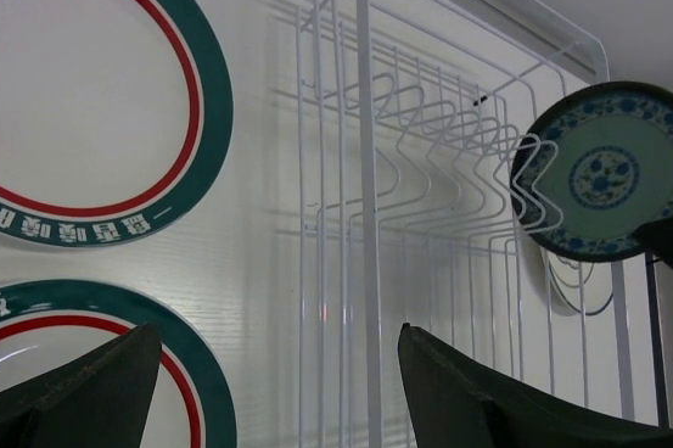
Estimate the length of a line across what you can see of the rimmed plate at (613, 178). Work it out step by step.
True span ≈ 14.3 cm
Opposite edges: (597, 85), (597, 261)
Span in the image = 261 - 85 = 176 px
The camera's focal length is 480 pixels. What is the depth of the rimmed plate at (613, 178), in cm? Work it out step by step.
Depth = focal length · true span / span in the image = 480 · 14.3 / 176 = 39.0 cm
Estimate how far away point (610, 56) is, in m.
0.748
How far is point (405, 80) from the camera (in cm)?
45.2
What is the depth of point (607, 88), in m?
0.379
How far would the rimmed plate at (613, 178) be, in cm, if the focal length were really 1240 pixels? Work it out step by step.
Depth = focal length · true span / span in the image = 1240 · 14.3 / 176 = 100.8 cm
